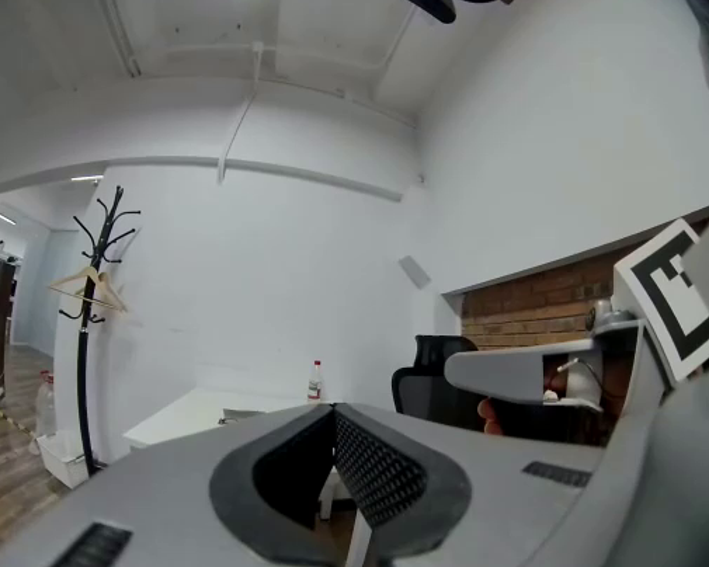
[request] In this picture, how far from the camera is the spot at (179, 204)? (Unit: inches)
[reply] 42.9 inches
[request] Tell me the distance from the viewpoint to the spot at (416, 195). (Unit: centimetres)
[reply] 146.7 centimetres
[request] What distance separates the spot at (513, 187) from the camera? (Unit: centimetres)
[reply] 90.3 centimetres
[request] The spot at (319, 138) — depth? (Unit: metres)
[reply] 1.456 metres
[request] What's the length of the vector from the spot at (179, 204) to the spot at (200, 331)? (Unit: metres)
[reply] 0.869 metres
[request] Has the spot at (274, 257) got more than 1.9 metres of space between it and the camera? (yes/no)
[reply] No
